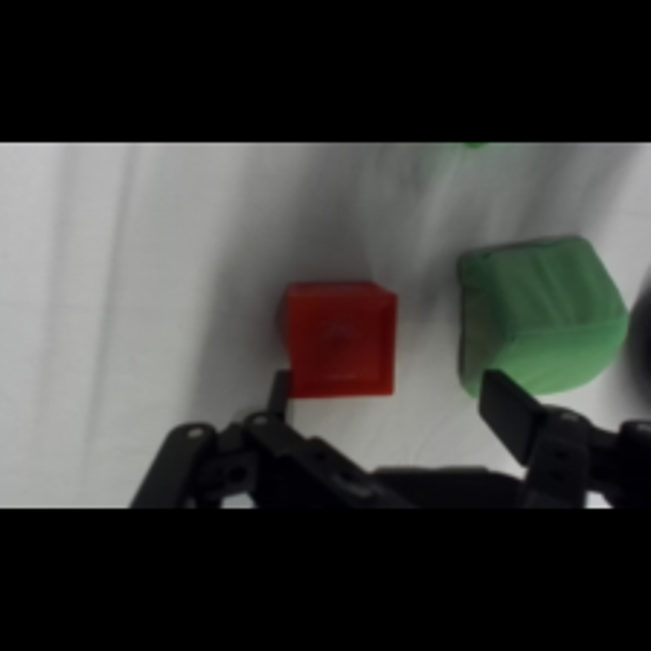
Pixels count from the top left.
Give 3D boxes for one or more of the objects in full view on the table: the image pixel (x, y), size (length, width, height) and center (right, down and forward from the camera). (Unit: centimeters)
red plastic cube: [341, 335], [5.7, 5.5, 5.5], [0.7, 0.4, 20.1] cm
green object: [547, 315], [9.0, 7.9, 4.8], [12.6, -0.3, 21.2] cm

